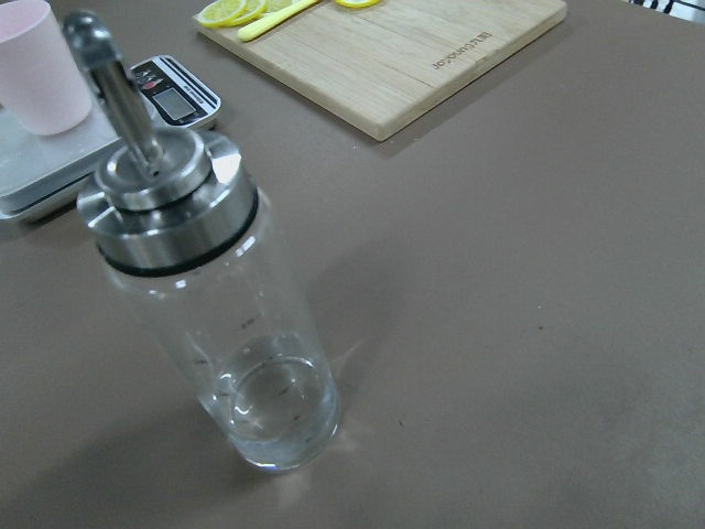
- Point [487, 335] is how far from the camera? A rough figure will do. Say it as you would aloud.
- Twenty-nine centimetres
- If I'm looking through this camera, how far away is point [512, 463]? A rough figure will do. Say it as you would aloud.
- Twenty-four centimetres
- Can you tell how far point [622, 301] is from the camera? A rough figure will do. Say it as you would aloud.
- Twenty-nine centimetres
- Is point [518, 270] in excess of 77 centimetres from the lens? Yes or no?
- No
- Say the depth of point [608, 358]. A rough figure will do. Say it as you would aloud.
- Twenty-seven centimetres
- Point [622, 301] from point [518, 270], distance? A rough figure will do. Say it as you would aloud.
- Six centimetres
